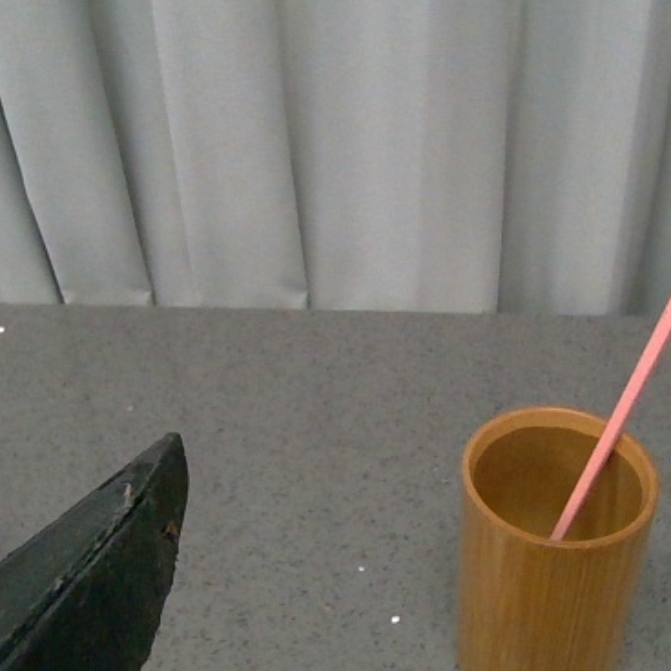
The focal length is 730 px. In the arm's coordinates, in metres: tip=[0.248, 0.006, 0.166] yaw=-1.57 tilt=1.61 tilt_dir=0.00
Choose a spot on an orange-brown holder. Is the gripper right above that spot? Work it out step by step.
Orange-brown holder: at (555, 557)
Spot straight below the gripper: below the picture
Error right in the picture: about 0.043 m
Error up in the picture: about 0.123 m
Picture right, in the arm's axes = (cos(yaw), sin(yaw)) = (cos(-1.57), sin(-1.57)) = (0.001, -1.000)
Picture up, in the arm's axes = (-sin(yaw), cos(yaw)) = (1.000, 0.001)
Move = error right * picture right + error up * picture up = 0.043 * (0.001, -1.000) + 0.123 * (1.000, 0.001) = (0.123, -0.043) m
Target = tip + move = (0.248, 0.006) + (0.123, -0.043) = (0.371, -0.037) m
Length of the move = sqrt(0.123^2 + (-0.043)^2) = 0.130 m
Lined up (within 0.02 m)? 0.130 >= 0.02, so no
